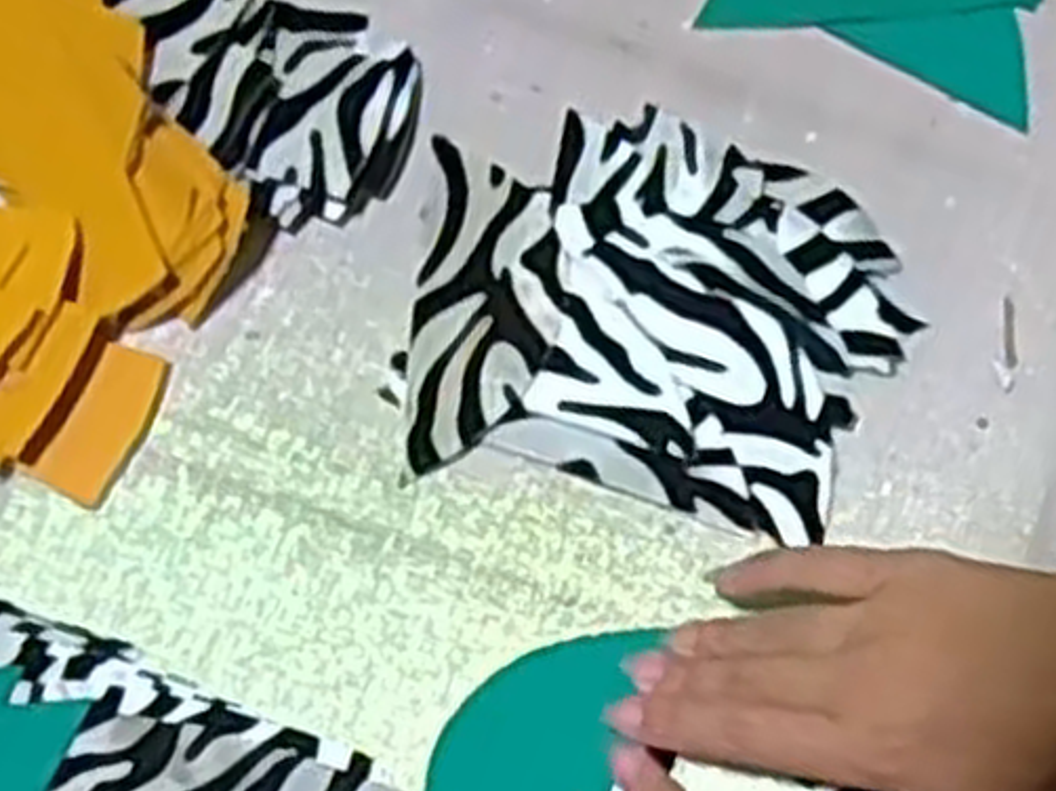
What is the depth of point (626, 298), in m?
0.509
